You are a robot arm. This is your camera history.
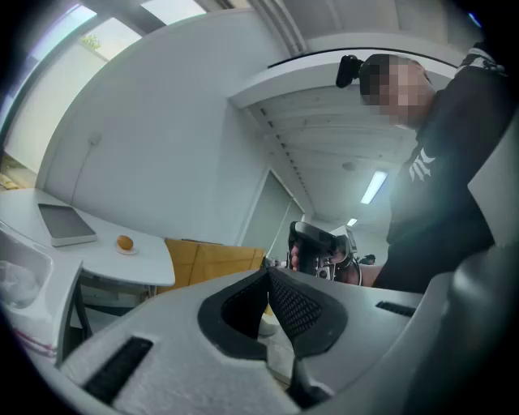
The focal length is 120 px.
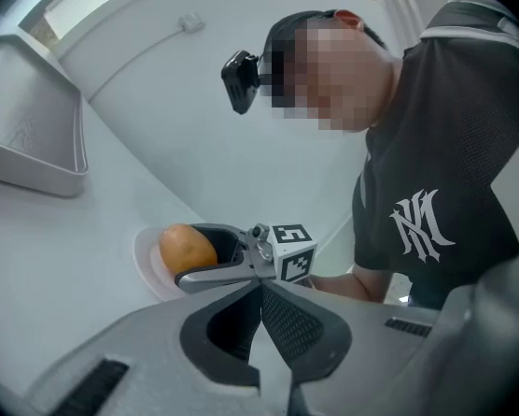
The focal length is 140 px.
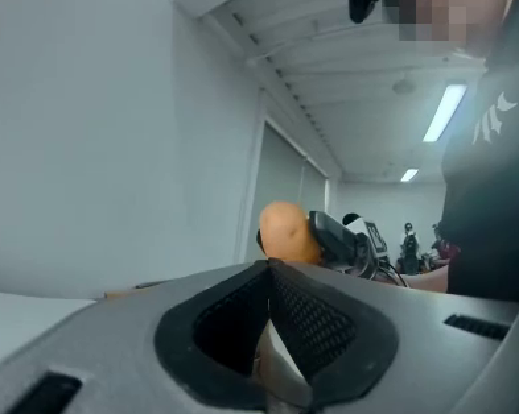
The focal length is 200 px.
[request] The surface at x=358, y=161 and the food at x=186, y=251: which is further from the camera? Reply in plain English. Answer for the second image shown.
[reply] Between the surface at x=358, y=161 and the food at x=186, y=251, the greater distance from the camera belongs to the surface at x=358, y=161.
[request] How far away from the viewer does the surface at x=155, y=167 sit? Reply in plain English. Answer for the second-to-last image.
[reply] From the lens, the surface at x=155, y=167 is about 0.5 m away.
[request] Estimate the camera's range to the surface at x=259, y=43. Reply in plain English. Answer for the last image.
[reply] The range from the camera to the surface at x=259, y=43 is 1.3 m.
